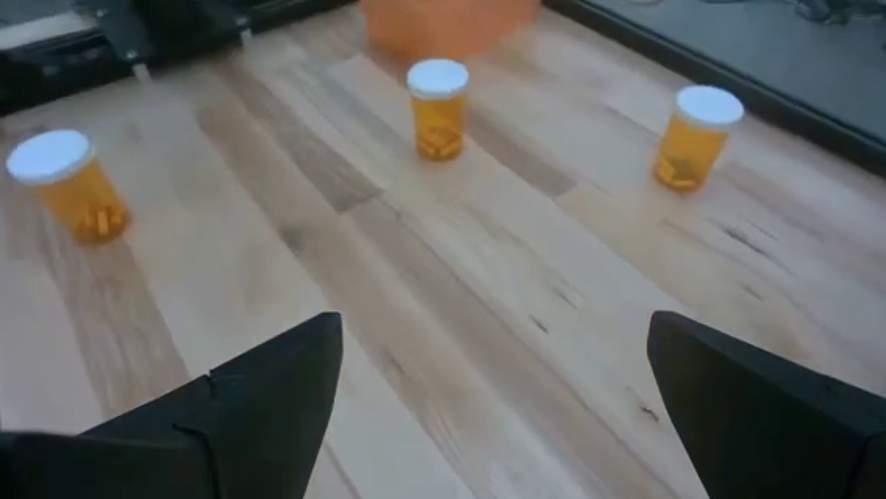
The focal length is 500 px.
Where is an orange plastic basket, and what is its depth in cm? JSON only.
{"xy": [449, 22], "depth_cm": 46.7}
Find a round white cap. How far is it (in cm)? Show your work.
Position in the image: (708, 105)
Endpoints: (677, 107), (743, 107)
Size in pixels = 743 - 677 = 66 px
Real size ≈ 4.4 cm
Depth = focal length · real size / size in pixels = 500 · 4.4 / 66 = 33.3 cm
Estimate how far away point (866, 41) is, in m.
2.35
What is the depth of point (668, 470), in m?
0.26
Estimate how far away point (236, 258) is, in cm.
34.4
